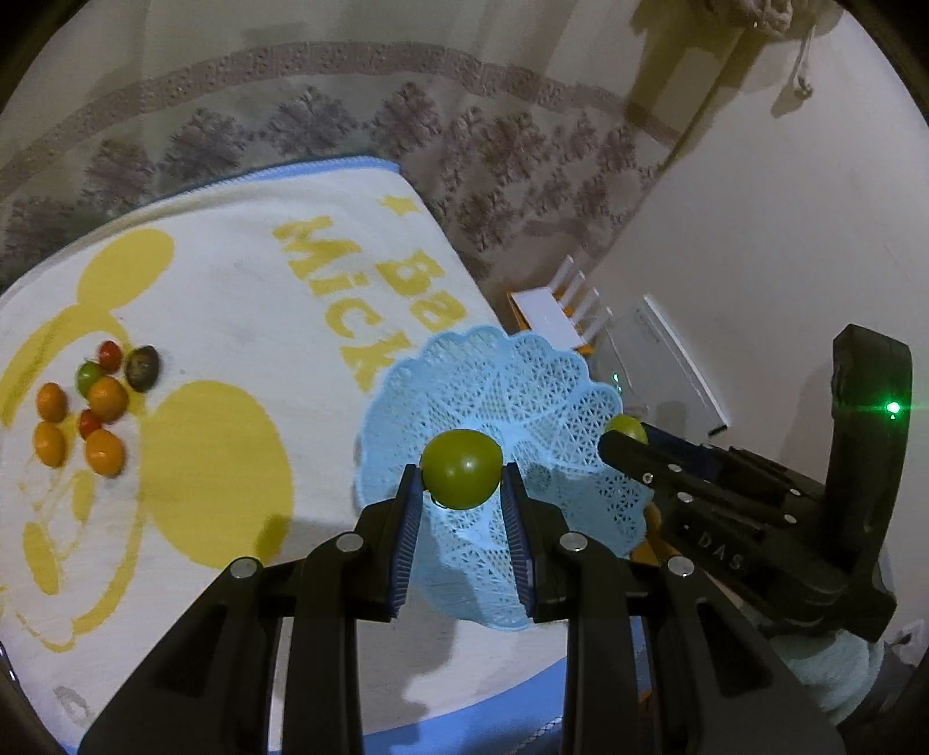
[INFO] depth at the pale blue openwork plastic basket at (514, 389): 29.6 centimetres
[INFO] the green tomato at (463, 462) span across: 2.8 centimetres
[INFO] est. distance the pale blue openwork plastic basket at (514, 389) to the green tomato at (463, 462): 18.3 centimetres
